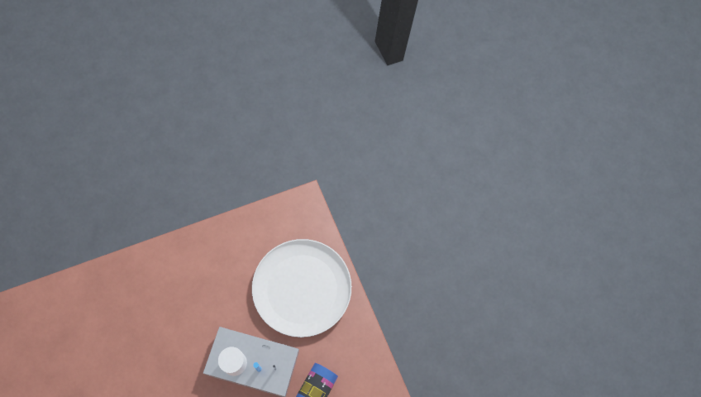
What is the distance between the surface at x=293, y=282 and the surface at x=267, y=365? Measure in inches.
6.2 in.
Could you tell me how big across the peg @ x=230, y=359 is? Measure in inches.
1.5 in.
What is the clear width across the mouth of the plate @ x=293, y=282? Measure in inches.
6.8 in.
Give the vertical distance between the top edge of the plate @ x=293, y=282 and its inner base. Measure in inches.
0.7 in.
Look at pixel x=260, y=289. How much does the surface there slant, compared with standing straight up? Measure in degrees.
66°.
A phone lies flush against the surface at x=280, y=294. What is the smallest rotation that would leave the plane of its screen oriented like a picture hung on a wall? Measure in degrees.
90°.
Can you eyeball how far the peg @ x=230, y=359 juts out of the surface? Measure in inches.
2.1 in.
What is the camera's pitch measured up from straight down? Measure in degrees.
23°.
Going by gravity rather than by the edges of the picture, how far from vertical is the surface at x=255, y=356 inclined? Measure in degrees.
90°.
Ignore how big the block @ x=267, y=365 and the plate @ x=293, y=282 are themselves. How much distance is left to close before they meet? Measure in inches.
0.8 in.
